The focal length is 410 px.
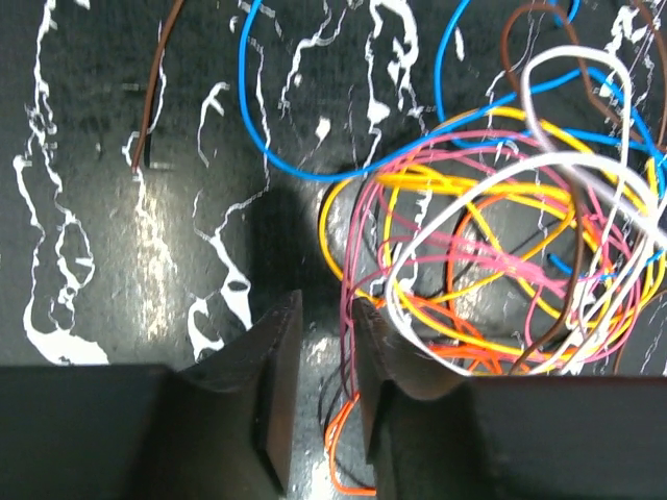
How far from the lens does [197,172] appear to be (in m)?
0.141

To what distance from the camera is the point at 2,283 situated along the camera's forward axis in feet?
0.448

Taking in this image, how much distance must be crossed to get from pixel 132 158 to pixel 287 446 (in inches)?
4.08

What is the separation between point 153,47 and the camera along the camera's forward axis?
0.130 meters

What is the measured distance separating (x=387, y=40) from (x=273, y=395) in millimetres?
127

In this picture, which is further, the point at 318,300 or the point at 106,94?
the point at 318,300

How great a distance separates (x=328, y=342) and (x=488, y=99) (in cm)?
11.3

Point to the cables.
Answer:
(500,260)

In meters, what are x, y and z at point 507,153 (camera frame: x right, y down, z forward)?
(0.069, -0.040, 0.161)

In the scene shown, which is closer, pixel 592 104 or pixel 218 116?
pixel 218 116

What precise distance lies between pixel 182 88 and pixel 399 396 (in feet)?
0.394

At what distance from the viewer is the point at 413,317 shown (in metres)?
0.167

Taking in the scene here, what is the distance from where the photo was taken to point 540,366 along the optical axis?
0.178 meters

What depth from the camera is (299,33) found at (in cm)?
13.7

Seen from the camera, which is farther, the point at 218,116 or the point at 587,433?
the point at 218,116

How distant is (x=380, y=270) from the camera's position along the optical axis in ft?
0.526

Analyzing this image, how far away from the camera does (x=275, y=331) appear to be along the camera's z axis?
0.104m

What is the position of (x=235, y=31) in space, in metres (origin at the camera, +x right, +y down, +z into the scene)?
(-0.033, -0.074, 0.133)
